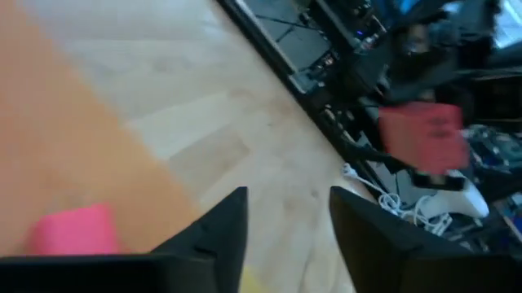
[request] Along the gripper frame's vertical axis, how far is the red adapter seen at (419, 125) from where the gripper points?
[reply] 0.002 m up
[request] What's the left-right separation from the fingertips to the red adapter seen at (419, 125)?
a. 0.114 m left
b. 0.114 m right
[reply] b
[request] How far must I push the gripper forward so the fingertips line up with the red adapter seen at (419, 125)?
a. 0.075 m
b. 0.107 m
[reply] b
